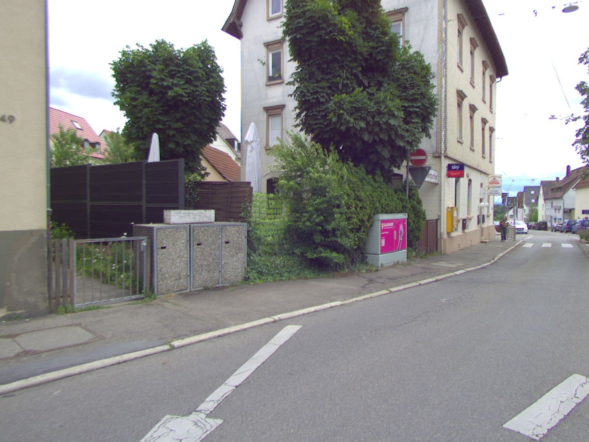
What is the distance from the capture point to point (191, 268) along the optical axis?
794 centimetres

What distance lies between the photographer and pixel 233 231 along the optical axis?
28.5 ft

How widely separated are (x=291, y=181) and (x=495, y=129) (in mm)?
23459

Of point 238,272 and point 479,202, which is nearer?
point 238,272

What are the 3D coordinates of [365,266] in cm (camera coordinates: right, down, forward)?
(195, 119, 1115)

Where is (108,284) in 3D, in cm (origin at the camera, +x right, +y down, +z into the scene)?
(-366, 121, 827)

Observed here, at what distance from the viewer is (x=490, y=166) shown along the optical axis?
84.0ft

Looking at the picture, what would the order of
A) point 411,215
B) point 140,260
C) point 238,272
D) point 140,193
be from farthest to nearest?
1. point 411,215
2. point 140,193
3. point 238,272
4. point 140,260

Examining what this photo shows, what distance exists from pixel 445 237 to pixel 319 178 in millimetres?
8214

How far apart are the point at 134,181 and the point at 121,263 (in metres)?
2.40

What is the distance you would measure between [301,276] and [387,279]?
2117 mm

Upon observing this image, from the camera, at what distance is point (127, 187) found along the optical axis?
10.5 meters

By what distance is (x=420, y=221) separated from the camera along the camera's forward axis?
45.5 ft

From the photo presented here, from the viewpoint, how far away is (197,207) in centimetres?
1028

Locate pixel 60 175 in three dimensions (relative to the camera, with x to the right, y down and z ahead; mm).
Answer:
(-7005, -1313, 12492)

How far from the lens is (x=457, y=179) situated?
751 inches

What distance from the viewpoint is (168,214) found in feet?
26.3

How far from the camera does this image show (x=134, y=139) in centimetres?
1911

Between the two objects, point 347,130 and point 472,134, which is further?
point 472,134

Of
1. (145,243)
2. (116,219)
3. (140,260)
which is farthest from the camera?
(116,219)

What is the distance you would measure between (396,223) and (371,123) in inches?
118

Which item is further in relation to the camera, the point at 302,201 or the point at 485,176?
the point at 485,176

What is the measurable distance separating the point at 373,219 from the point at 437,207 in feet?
20.7
